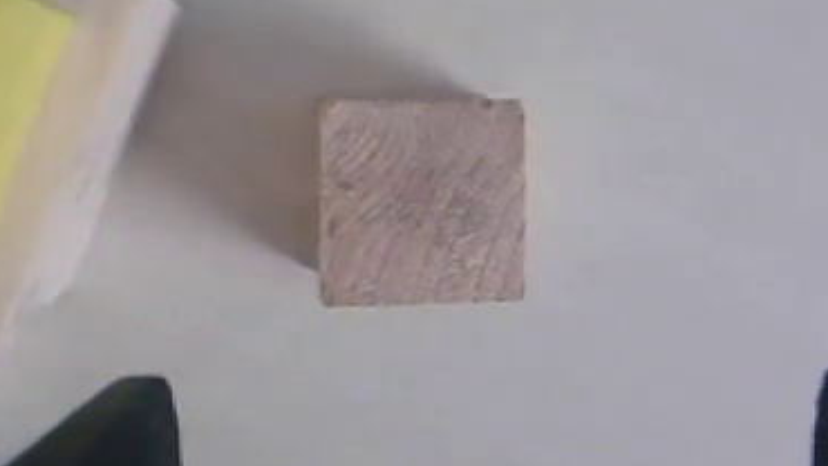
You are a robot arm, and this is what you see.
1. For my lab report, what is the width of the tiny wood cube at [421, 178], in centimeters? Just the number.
4.8
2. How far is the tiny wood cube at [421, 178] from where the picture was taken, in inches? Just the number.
10.3
